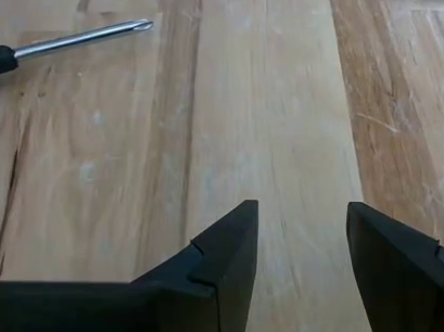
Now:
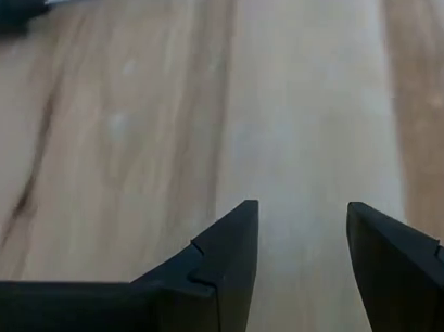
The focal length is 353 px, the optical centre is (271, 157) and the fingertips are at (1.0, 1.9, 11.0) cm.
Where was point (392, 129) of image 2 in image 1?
[354, 159]
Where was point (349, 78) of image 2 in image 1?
[310, 113]
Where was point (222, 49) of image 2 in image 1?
[187, 92]
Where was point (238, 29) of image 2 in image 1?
[200, 72]
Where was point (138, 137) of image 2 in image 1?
[107, 184]
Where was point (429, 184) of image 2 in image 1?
[391, 210]
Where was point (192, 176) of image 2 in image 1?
[162, 218]
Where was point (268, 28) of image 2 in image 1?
[231, 69]
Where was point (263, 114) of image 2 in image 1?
[230, 152]
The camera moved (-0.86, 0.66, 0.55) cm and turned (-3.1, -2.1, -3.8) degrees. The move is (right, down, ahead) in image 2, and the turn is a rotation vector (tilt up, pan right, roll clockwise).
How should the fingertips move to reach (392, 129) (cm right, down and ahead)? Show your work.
Same point in image 1: (354, 159)
Lens distortion: small
With the camera's turn undone = (354, 159) rotated by (3.1, 2.1, 3.8) degrees = (368, 146)
Disparity in x = 368 - 392 = -24 px
Pixels from centre = 368 - 271 = 97 px
Depth = (focal length * move right - pixels from centre * move ahead) / disparity = (353 * (-0.86) - 97 * 0.55) / (-24) = (-303.58 - 53.35) / (-24) = -356.93 / (-24) = 14.9 cm
Right of the camera = (x - centre x) * depth / focal length = (392 - 271) * 14.9 / 353 = 5.1 cm
Down from the camera = (y - centre y) * depth / focal length = (129 - 157) * 14.9 / 353 = -1.2 cm
Offset = (right, down, depth) - fingertips = (5.1, -1.2, 14.9) - (1.0, 1.9, 11.0) = (4.1, -3.1, 3.9) cm
If I closed now, would that point be between the fingertips? no
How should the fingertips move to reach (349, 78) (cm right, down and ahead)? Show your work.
Same point in image 1: (310, 113)
Lens distortion: small
With the camera's turn undone = (310, 113) rotated by (3.1, 2.1, 3.8) degrees = (327, 96)
Disparity in x = 327 - 349 = -22 px
Pixels from centre = 327 - 271 = 56 px
Depth = (focal length * move right - pixels from centre * move ahead) / disparity = (353 * (-0.86) - 56 * 0.55) / (-22) = (-303.58 - 30.8) / (-22) = -334.38 / (-22) = 15.2 cm
Right of the camera = (x - centre x) * depth / focal length = (349 - 271) * 15.2 / 353 = 3.4 cm
Down from the camera = (y - centre y) * depth / focal length = (78 - 157) * 15.2 / 353 = -3.4 cm
Offset = (right, down, depth) - fingertips = (3.4, -3.4, 15.2) - (1.0, 1.9, 11.0) = (2.4, -5.3, 4.2) cm
If I closed now, would that point be between the fingertips? no
